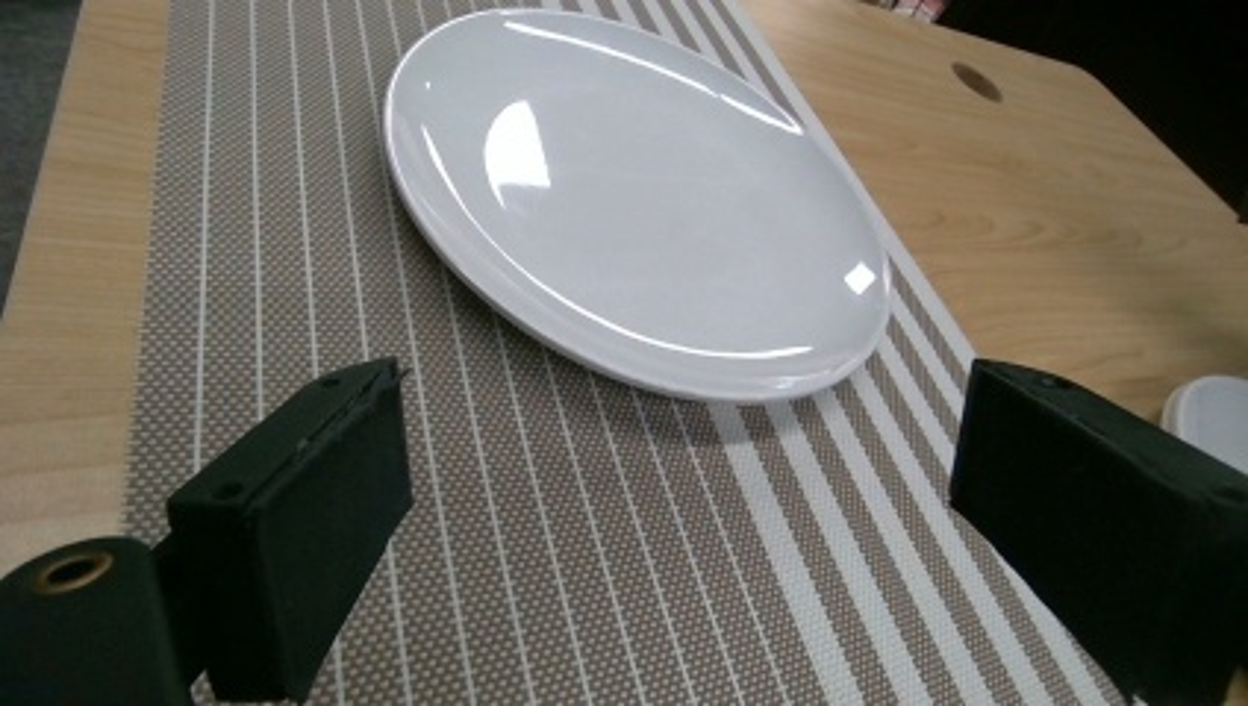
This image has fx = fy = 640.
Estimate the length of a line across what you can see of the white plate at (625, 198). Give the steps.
Real span: about 19.2 cm
Opposite edges: (392, 85), (882, 330)
Span in pixels = sqrt((882 - 392)^2 + (330 - 85)^2) = 548 px
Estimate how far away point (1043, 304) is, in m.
0.335
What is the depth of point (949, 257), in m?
0.325
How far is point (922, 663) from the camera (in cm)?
18.3
